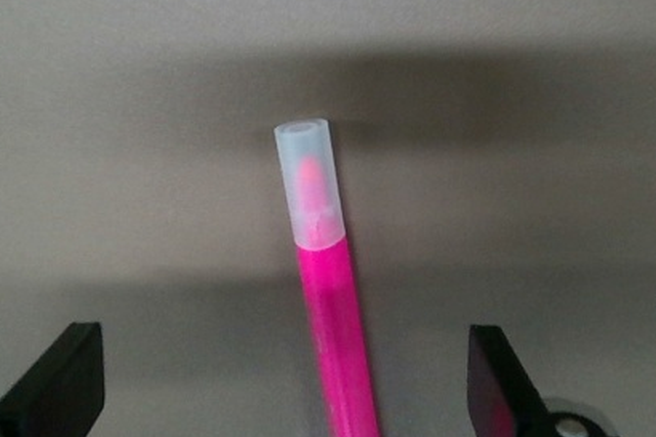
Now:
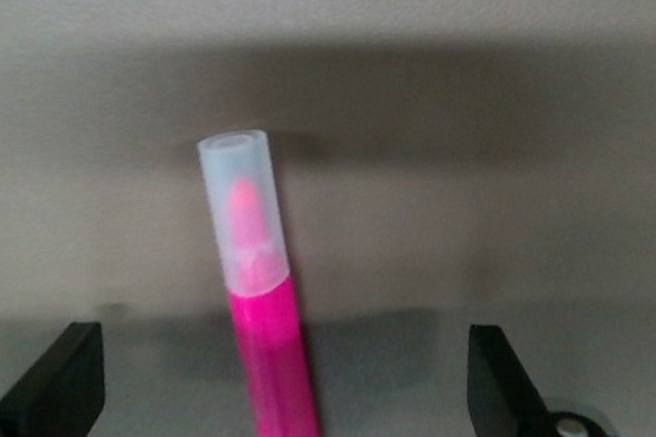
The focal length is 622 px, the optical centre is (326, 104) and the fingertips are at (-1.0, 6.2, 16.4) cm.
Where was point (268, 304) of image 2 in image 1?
[328, 257]
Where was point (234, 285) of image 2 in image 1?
[302, 241]
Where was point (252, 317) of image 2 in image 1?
[315, 266]
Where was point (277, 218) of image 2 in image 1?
[336, 189]
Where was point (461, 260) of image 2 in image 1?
[483, 226]
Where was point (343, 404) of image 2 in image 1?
[388, 342]
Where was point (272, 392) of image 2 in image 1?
[331, 328]
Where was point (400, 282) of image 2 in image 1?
[434, 242]
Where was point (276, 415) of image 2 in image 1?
[334, 346]
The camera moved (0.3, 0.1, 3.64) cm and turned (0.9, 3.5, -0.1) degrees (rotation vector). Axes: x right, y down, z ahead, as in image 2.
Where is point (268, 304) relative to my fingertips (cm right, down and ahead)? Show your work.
In image 1: (328, 257)
Lens distortion: small
Corrected for the turn = (328, 257) rotated by (-0.9, -3.5, 0.1) degrees = (290, 268)
Shift in y = 268 - 304 = -36 px
Pixels from centre = 268 - 104 = 164 px
Depth = (focal length × move down - pixels from centre × move ahead) / shift = (622 × 0.1 - 164 × 3.64) / (-36) = (62.2 - 596.96) / (-36) = -534.76 / (-36) = 14.9 cm
Right of the camera = (x - centre x) × depth / focal length = (268 - 326) × 14.9 / 622 = -1.4 cm
Down from the camera = (y - centre y) × depth / focal length = (304 - 104) × 14.9 / 622 = 4.8 cm
From the fingertips = (right, down, depth) - fingertips = (-1.4, 4.8, 14.9) - (-1.0, 6.2, 16.4) = (-0.4, -1.4, -1.5) cm
Between the fingers? maybe
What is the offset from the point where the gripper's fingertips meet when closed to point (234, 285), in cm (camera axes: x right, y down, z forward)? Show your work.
In image 1: (302, 241)
Lens distortion: small
Corrected for the turn = (302, 241) rotated by (-0.9, -3.5, 0.1) degrees = (263, 252)
Shift in y = 252 - 285 = -33 px
Pixels from centre = 252 - 104 = 148 px
Depth = (focal length × move down - pixels from centre × move ahead) / shift = (622 × 0.1 - 148 × 3.64) / (-33) = (62.2 - 538.72) / (-33) = -476.52 / (-33) = 14.4 cm
Right of the camera = (x - centre x) × depth / focal length = (234 - 326) × 14.4 / 622 = -2.1 cm
Down from the camera = (y - centre y) × depth / focal length = (285 - 104) × 14.4 / 622 = 4.2 cm
From the fingertips = (right, down, depth) - fingertips = (-2.1, 4.2, 14.4) - (-1.0, 6.2, 16.4) = (-1.1, -2.0, -2.0) cm
Between the fingers? no
